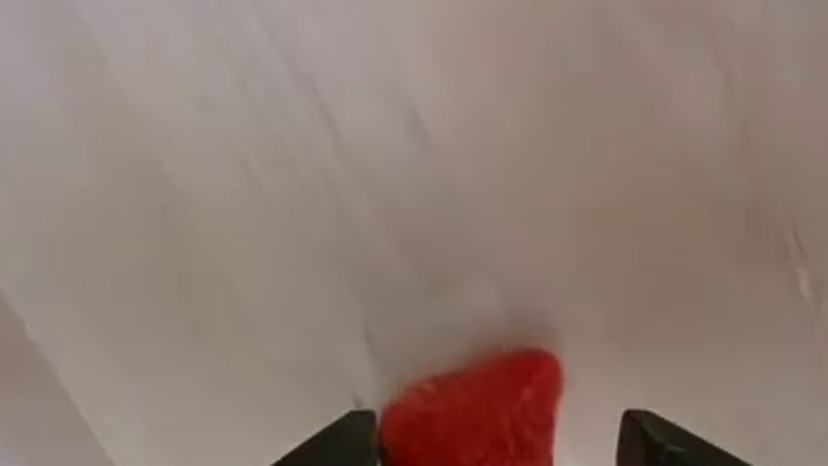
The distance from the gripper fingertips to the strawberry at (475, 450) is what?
8mm.
